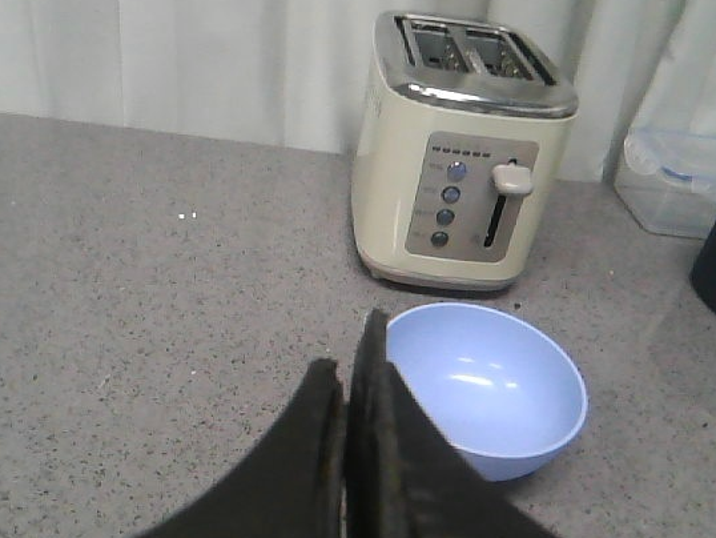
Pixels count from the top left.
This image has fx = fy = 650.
[request] Say the depth of the point at [309, 253].
[A] 591 mm
[B] 409 mm
[reply] A
[request] Say the depth of the point at [626, 224].
[A] 435 mm
[B] 720 mm
[reply] B
[request] Say the depth of the point at [249, 136].
[A] 760 mm
[B] 383 mm
[C] 2995 mm
[D] 1509 mm
[reply] A
[request] Say the depth of the point at [418, 223].
[A] 1296 mm
[B] 2059 mm
[C] 816 mm
[D] 513 mm
[reply] D
[request] Say the depth of the point at [608, 376].
[A] 509 mm
[B] 948 mm
[reply] A
[request] Say the depth of the point at [555, 173].
[A] 306 mm
[B] 508 mm
[reply] B
[request] Range to the point at [694, 485]?
[A] 264 mm
[B] 162 mm
[C] 431 mm
[D] 703 mm
[reply] C
[request] Could you work out the distance between the point at [694, 485] and the point at [608, 376]?
[A] 100 mm
[B] 154 mm
[C] 236 mm
[reply] A
